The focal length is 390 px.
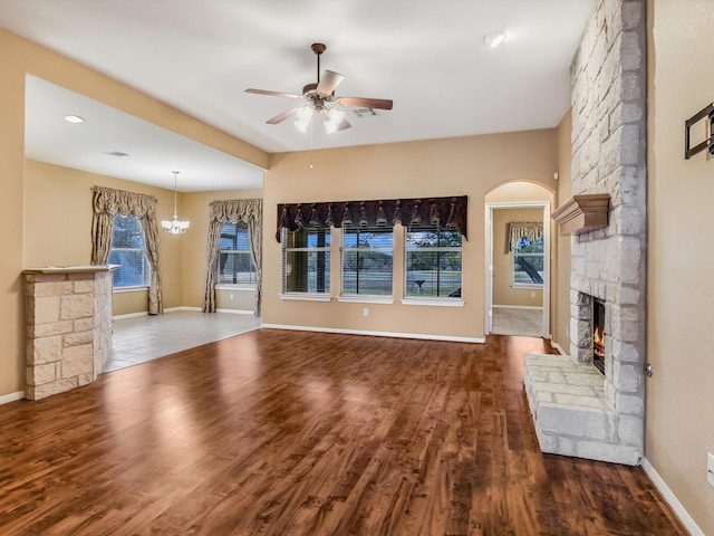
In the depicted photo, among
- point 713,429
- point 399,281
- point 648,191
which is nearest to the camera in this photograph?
point 713,429

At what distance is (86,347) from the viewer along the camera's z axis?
12.4 ft

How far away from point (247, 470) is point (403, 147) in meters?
5.19

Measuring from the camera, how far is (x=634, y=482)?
216 cm

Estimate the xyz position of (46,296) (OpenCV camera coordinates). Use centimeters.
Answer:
(-276, 25, 344)

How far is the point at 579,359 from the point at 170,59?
466 cm

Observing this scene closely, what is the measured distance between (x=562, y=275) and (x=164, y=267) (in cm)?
818

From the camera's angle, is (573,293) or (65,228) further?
(65,228)

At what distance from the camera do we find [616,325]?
241 cm

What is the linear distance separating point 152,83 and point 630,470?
5.28 meters

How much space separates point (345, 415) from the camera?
307 centimetres

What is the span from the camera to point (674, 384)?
6.41ft

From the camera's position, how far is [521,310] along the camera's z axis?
375 inches

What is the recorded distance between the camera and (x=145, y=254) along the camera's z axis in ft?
28.0

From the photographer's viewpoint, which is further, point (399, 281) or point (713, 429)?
point (399, 281)

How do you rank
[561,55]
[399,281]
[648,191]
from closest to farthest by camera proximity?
1. [648,191]
2. [561,55]
3. [399,281]

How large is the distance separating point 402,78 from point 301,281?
397 cm

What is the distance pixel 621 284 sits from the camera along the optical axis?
7.73 ft

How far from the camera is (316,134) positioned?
5.88 meters

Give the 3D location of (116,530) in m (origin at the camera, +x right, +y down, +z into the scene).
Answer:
(-1.07, 1.17, 1.73)

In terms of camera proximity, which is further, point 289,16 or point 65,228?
point 65,228

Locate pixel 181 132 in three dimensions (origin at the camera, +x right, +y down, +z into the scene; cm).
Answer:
(-227, -175, 500)

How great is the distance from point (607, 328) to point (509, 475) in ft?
3.84
